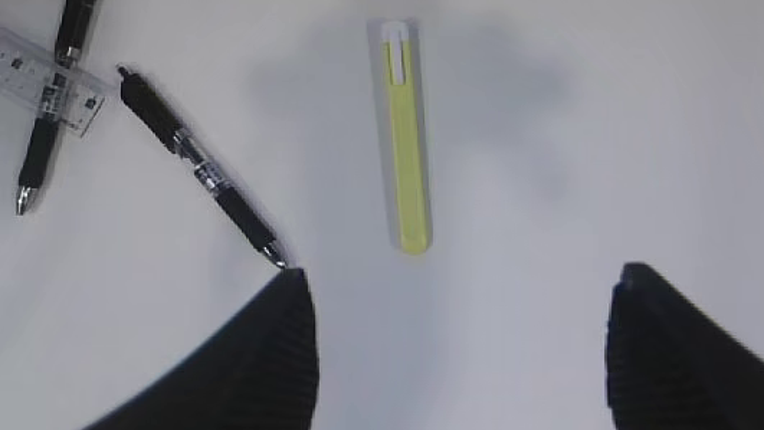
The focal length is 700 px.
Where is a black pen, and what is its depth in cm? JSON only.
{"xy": [138, 94], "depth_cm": 39.3}
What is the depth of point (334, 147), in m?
0.393
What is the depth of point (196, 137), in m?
0.398
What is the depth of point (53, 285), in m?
0.390
